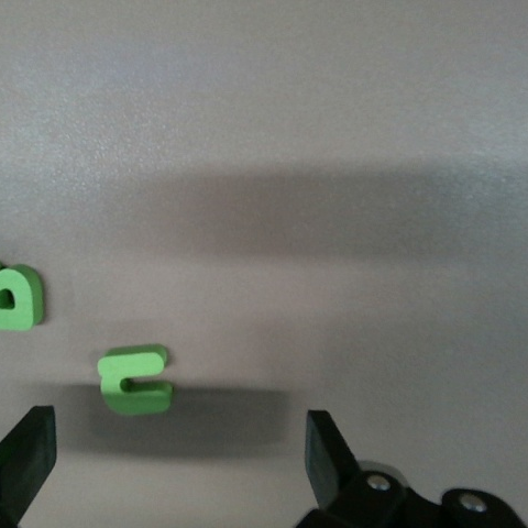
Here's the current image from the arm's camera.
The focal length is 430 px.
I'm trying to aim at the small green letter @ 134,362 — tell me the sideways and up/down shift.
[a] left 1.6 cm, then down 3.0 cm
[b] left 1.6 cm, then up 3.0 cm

b

